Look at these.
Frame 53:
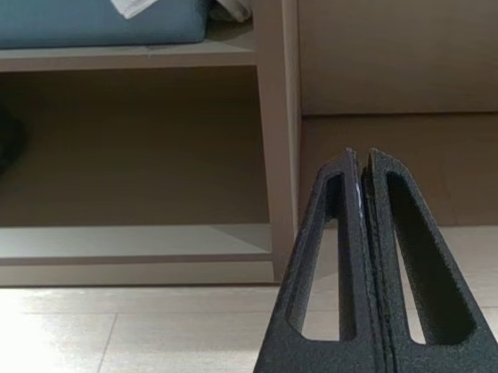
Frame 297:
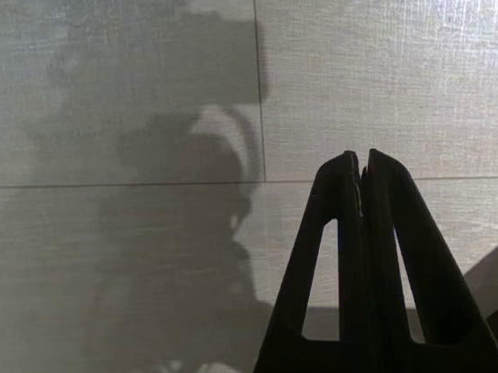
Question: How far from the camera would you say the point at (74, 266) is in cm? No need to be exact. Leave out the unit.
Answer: 52

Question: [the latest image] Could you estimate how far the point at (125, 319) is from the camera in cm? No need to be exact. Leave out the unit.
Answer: 53

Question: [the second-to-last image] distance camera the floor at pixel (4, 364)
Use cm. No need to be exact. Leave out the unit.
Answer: 92

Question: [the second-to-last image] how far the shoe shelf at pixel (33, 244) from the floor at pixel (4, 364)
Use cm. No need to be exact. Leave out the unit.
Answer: 20

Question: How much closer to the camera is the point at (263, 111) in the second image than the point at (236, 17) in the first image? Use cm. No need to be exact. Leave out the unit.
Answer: 32

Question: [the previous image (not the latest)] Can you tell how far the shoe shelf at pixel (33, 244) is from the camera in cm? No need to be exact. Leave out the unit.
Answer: 101

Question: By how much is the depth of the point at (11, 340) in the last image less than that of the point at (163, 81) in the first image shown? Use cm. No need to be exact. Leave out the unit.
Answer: 75

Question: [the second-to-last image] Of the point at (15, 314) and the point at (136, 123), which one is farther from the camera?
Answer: point at (136, 123)

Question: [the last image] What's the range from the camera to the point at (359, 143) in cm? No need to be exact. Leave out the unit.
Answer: 44

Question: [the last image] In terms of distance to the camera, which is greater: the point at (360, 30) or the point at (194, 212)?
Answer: point at (194, 212)

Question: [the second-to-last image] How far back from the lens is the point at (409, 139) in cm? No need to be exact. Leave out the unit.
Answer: 125

